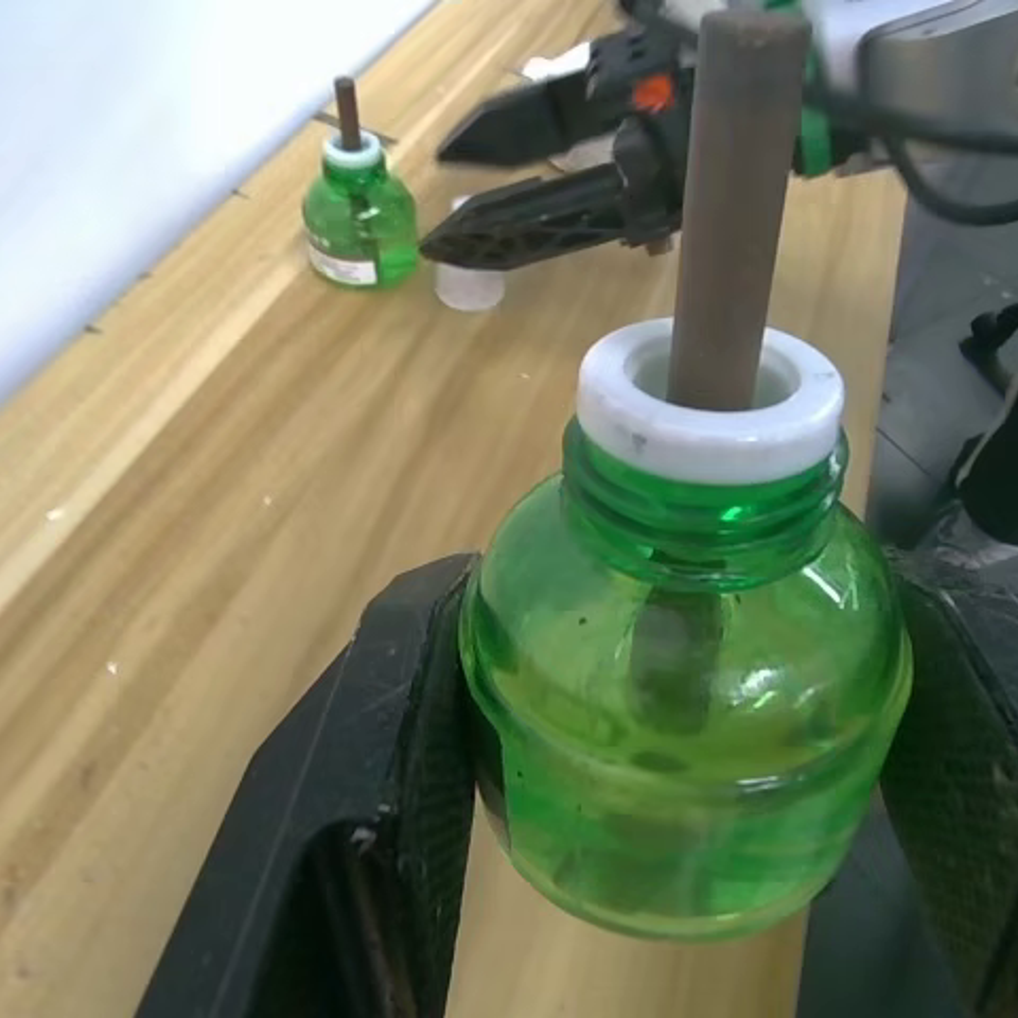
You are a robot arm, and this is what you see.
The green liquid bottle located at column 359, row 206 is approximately 0.04 m in width.
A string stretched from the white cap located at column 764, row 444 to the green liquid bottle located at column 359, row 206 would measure 0.30 m.
